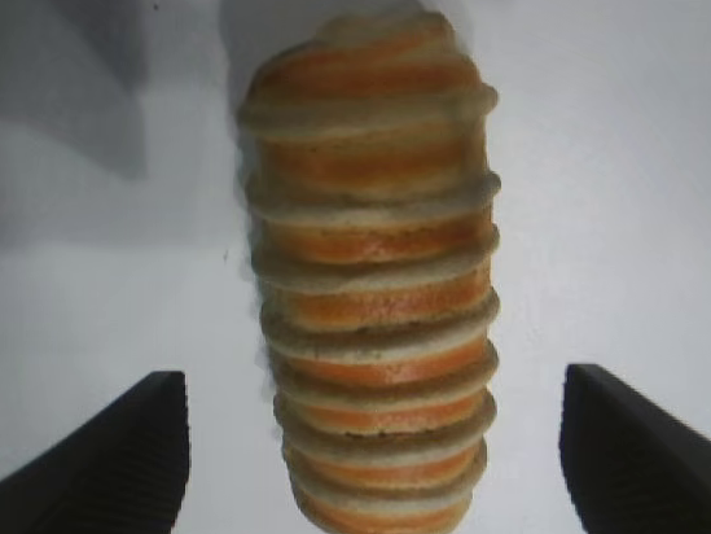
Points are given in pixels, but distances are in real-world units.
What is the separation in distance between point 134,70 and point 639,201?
0.14m

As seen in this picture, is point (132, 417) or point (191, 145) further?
point (191, 145)

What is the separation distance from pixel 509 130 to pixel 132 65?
9.7cm

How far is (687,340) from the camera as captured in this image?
0.660 feet

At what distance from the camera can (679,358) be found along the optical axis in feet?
0.67

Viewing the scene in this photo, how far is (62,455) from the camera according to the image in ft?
0.29

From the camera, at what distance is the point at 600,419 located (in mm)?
104

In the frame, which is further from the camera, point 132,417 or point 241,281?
point 241,281

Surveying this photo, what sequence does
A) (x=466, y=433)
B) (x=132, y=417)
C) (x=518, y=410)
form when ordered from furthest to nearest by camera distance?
(x=518, y=410) > (x=466, y=433) > (x=132, y=417)

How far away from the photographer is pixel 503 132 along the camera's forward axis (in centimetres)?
17.4

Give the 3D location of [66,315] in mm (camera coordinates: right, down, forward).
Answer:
(-80, 13, 188)

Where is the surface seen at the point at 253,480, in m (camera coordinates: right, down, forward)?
(-0.032, 0.066, 0.210)

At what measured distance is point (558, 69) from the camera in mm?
171

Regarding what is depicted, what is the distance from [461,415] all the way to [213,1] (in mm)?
112

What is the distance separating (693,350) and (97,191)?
0.18m

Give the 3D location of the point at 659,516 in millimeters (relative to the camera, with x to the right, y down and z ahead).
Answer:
(40, 32, 88)

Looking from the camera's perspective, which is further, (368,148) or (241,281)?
(241,281)

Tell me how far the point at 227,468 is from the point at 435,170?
12.7 centimetres

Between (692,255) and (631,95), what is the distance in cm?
5.1

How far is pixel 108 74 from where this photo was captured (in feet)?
0.54

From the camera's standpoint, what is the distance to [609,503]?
0.10 meters

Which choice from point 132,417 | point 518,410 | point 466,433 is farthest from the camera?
point 518,410

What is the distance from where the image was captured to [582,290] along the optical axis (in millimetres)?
193
